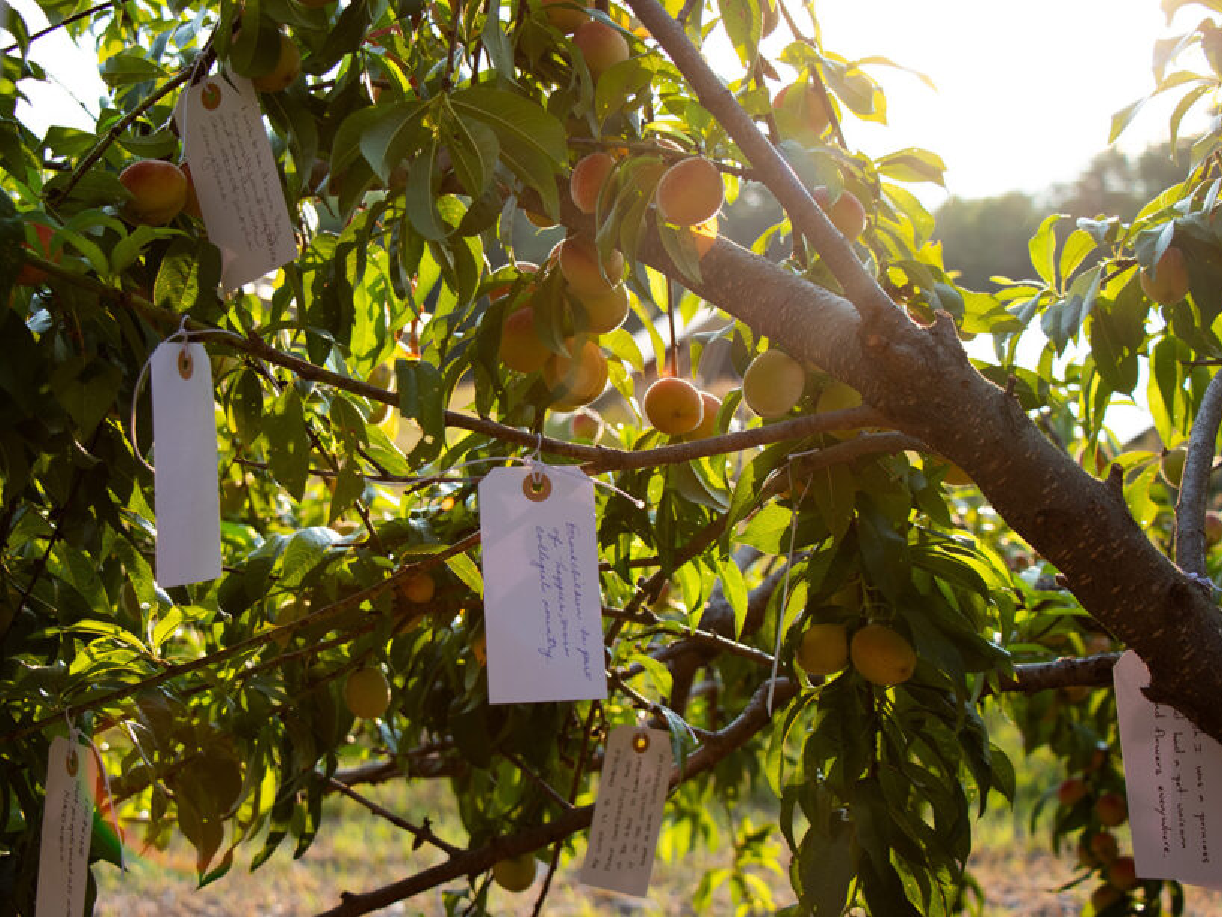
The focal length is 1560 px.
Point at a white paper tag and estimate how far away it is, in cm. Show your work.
Pixel: (185, 466)
Edge pixels: (183, 341), (188, 583)
Size in pixels = sqrt((188 - 183)**2 + (583 - 341)**2) = 242 px
Physical size ~ 12.1 cm
Distance from the camera = focal length * physical size / size in pixels = 1560 * 12.1 / 242 = 78.0 cm
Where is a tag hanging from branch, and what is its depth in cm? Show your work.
Pixel: (541, 584)
Edge pixels: (532, 468), (551, 701)
Size in pixels = sqrt((551 - 532)**2 + (701 - 468)**2) = 234 px
Physical size ~ 12.3 cm
Distance from the camera = focal length * physical size / size in pixels = 1560 * 12.3 / 234 = 82.0 cm
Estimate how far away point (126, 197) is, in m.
0.856
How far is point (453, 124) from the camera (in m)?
0.795
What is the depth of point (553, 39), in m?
0.876
